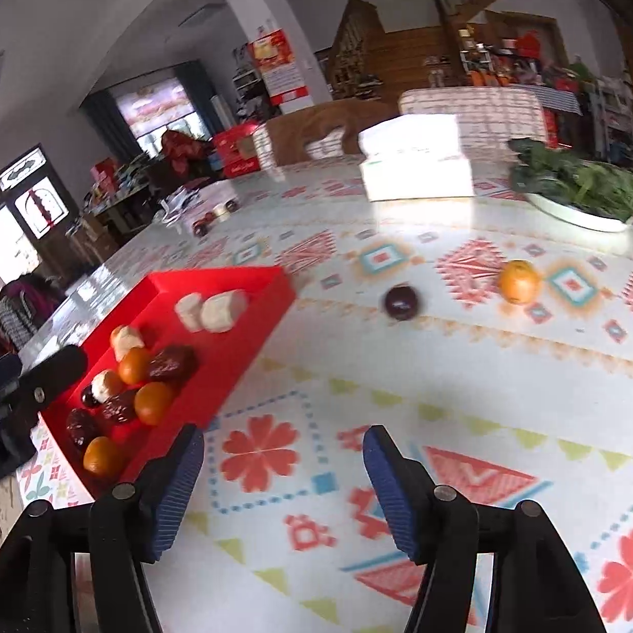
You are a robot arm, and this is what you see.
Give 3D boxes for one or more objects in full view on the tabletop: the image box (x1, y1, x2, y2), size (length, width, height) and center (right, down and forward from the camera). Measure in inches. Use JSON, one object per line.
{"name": "dark purple fruit", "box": [384, 285, 420, 321], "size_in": [1.0, 0.7, 0.9], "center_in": [2.4, -0.3, 8.7]}

